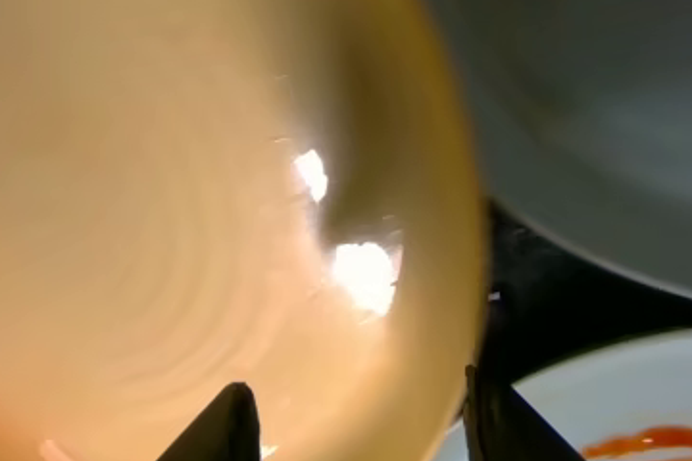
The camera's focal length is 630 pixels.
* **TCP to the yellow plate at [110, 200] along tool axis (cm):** 5.3
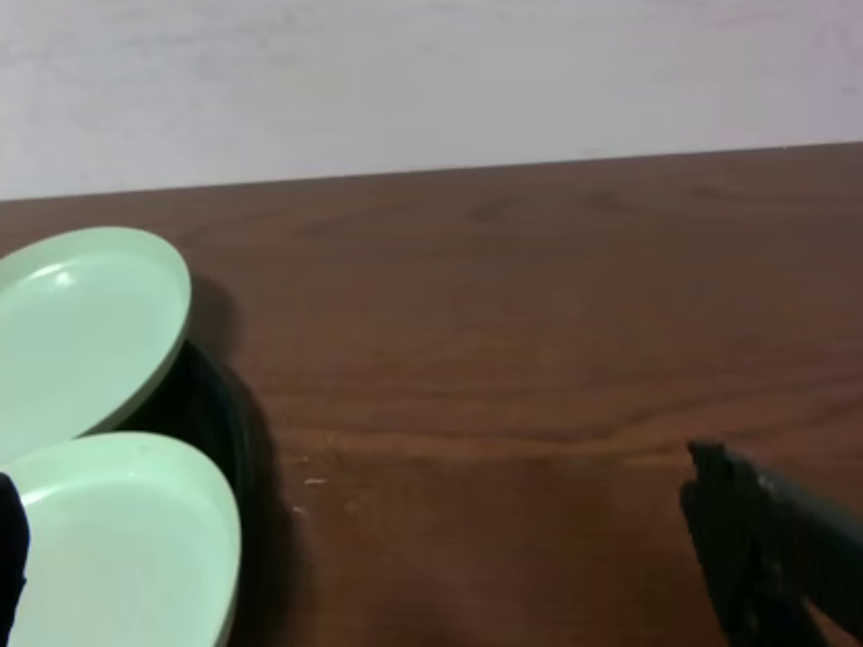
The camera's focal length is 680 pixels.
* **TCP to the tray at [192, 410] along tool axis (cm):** 21.7
